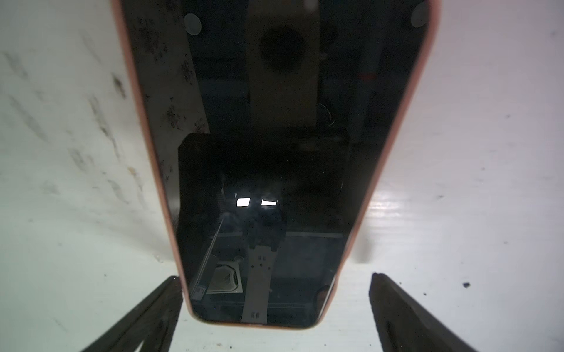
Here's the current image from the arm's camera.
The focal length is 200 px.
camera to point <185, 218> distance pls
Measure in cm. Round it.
9 centimeters.
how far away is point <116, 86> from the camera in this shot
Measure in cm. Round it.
I'd estimate 6 centimeters.
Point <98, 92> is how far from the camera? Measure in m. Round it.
About 0.06 meters.
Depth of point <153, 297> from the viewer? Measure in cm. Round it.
Close to 8 centimeters.
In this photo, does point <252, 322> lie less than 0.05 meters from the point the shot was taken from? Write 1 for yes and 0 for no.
0
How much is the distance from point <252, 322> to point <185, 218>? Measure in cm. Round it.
Best guess: 7 centimeters.
